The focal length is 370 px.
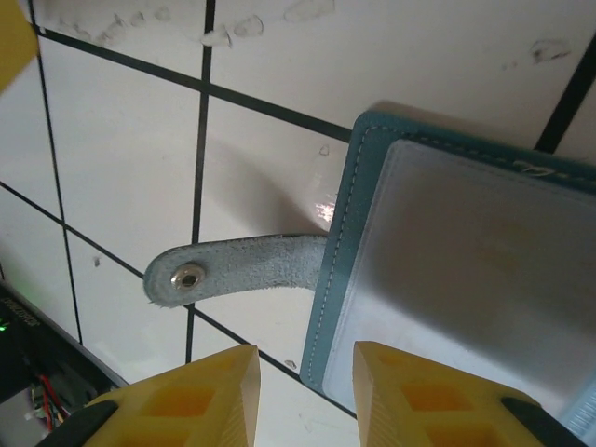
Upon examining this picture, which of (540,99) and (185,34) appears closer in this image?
(540,99)

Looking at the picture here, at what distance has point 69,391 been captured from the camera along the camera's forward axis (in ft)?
0.916

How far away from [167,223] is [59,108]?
0.260 feet

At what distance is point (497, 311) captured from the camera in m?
0.091

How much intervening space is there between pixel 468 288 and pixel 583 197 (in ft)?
0.105

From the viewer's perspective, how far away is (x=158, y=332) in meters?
0.197

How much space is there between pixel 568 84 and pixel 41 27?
0.637ft

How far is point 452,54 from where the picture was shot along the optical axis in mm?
84

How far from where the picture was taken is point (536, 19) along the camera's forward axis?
74 mm

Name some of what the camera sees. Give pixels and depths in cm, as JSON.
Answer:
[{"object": "whitish card", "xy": [466, 261], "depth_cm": 9.2}]

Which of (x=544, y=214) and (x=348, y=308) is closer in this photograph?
(x=544, y=214)

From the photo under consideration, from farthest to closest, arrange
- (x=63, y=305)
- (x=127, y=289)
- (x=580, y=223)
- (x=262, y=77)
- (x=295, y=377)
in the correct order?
(x=63, y=305), (x=127, y=289), (x=295, y=377), (x=262, y=77), (x=580, y=223)

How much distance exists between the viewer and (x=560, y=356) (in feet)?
0.281

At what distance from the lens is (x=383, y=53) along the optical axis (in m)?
0.091

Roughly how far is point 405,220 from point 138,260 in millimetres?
138

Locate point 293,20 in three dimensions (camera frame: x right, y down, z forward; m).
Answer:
(-0.001, -0.056, 0.100)

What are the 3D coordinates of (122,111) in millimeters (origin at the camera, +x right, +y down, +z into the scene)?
(-72, -48, 149)

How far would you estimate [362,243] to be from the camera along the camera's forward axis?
0.348 feet
